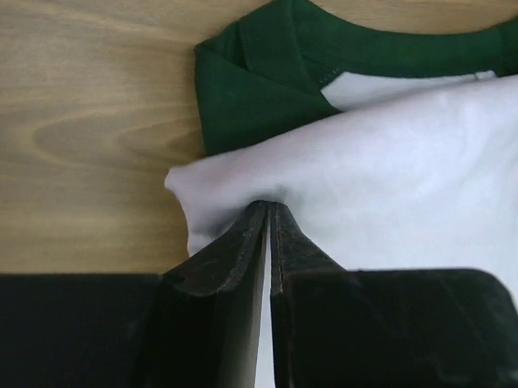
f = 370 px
How far do the arm's fingertips sit from the white cloth near (420, 174) in centimetres? Answer in a sentence.
The separation between the fingertips and the white cloth near (420, 174) measures 7.8 cm.
After a 4.1 cm push forward along its pointing axis, is the end effector still shy of the green collar near (355, 44)?
yes
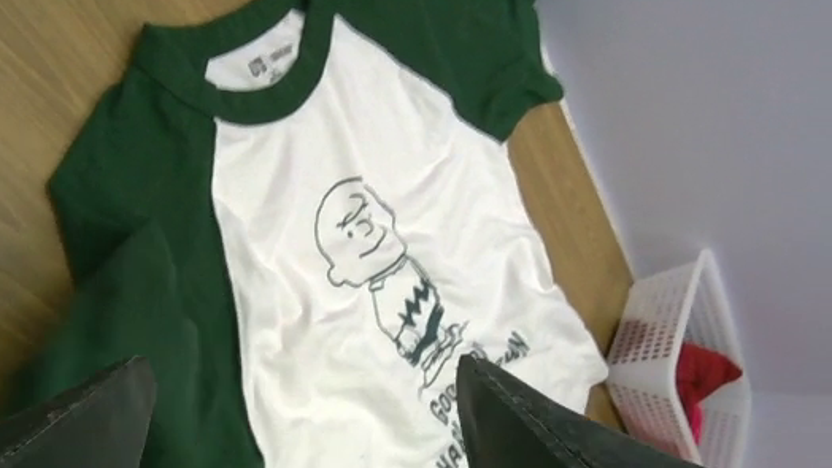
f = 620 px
How far do the arm's fingertips sit from the tee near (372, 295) in centimetres? Answer in a sentence.
The separation between the fingertips and the tee measures 37.0 cm.
